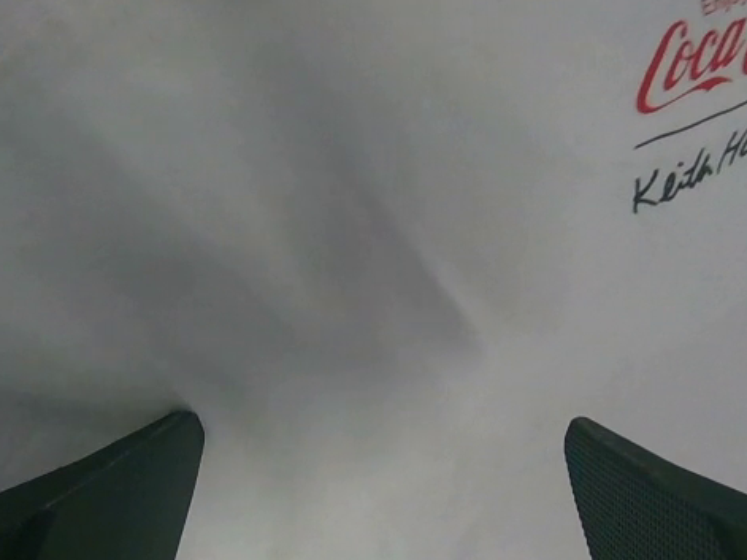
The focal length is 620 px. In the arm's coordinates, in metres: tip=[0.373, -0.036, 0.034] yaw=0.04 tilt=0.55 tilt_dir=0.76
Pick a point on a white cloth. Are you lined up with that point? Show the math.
White cloth: pixel (313, 205)
Where the gripper would land: (347, 387)
Gap right in the image ~ -0.008 m
Gap up in the image ~ 0.049 m
Image right, in the arm's axes = (cos(yaw), sin(yaw)) = (cos(0.04), sin(0.04)) = (0.999, 0.040)
Image up, in the arm's axes = (-sin(yaw), cos(yaw)) = (-0.040, 0.999)
Move = gap right * image right + gap up * image up = -0.008 * (0.999, 0.040) + 0.049 * (-0.040, 0.999) = (-0.010, 0.049) m
Target = tip + move = (0.373, -0.036) + (-0.010, 0.049) = (0.363, 0.013) m
Distance to move = sqrt((-0.010)**2 + 0.049**2) = 0.050 m
Lined up (within 0.02 m)? 0.050 >= 0.02, so no
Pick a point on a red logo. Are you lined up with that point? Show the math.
Red logo: pixel (690, 62)
Where the gripper would land: (347, 387)
Gap right in the image ~ 0.092 m
Gap up in the image ~ 0.076 m
Image right, in the arm's axes = (cos(yaw), sin(yaw)) = (cos(0.04), sin(0.04)) = (0.999, 0.040)
Image up, in the arm's axes = (-sin(yaw), cos(yaw)) = (-0.040, 0.999)
Move = gap right * image right + gap up * image up = 0.092 * (0.999, 0.040) + 0.076 * (-0.040, 0.999) = (0.089, 0.080) m
Target = tip + move = (0.373, -0.036) + (0.089, 0.080) = (0.462, 0.044) m
Distance to move = sqrt(0.089**2 + 0.080**2) = 0.120 m
Lined up (within 0.02 m)? 0.120 >= 0.02, so no
